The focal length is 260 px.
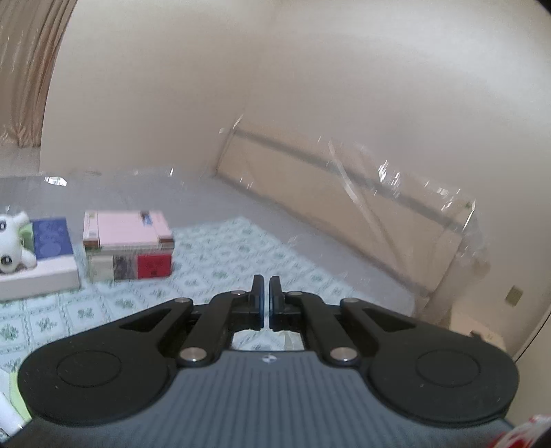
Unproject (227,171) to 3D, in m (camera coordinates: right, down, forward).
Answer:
(-0.293, -0.325, 1.765)

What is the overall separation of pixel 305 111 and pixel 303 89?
6.14 inches

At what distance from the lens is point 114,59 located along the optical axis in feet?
3.098

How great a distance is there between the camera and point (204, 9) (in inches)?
44.29

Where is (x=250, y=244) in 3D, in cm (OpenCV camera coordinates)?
(-7.1, 9.8, 96.6)

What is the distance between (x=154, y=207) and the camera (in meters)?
0.987

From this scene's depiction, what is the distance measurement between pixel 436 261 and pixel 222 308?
1.196 meters

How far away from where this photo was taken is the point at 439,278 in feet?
3.183

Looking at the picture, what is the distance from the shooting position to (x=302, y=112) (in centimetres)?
142.7

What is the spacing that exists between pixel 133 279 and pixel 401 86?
1409 mm

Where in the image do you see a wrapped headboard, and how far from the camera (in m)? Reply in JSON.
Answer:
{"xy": [344, 203], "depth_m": 1.258}

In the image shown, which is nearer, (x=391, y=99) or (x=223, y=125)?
(x=391, y=99)

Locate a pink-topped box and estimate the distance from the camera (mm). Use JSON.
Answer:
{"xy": [127, 244], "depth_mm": 541}

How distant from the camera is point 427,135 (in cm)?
101.7

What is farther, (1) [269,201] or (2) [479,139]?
(1) [269,201]

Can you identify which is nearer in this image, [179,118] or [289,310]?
[289,310]

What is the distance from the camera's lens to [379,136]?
1167 millimetres

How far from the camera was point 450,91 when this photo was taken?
0.915m

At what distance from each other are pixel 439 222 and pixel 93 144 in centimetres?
173.9
